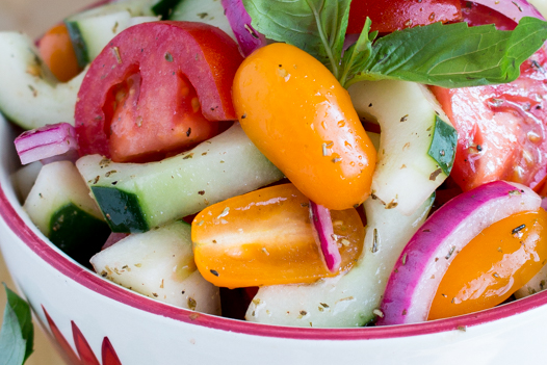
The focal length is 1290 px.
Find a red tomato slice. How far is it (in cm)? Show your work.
Location: (157, 90)
Edges: (78, 138), (234, 45)
Span in the image = √((234 - 78)² + (138 - 45)²) = 182 px
True span ≈ 4.2 cm
Distance from the camera = focal length × true span / span in the image = 1290 × 4.2 / 182 = 29.8 cm
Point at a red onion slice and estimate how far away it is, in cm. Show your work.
Location: (446, 246)
Edges: (378, 323), (509, 182)
Span in the image = √((509 - 378)² + (323 - 182)²) = 192 px
True span ≈ 4.2 cm
Distance from the camera = focal length × true span / span in the image = 1290 × 4.2 / 192 = 28.2 cm
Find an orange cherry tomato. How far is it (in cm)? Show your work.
Location: (268, 239)
Edges: (193, 243), (362, 235)
Span in the image = √((362 - 193)² + (243 - 235)²) = 169 px
True span ≈ 3.7 cm
Distance from the camera = focal length × true span / span in the image = 1290 × 3.7 / 169 = 28.2 cm
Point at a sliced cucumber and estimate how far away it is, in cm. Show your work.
Location: (176, 181)
Edges: (95, 198), (269, 162)
Span in the image = √((269 - 95)² + (198 - 162)²) = 178 px
True span ≈ 4.0 cm
Distance from the camera = focal length × true span / span in the image = 1290 × 4.0 / 178 = 29.0 cm
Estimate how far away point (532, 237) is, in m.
0.286
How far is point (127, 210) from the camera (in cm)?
28.9
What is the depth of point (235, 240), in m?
0.282
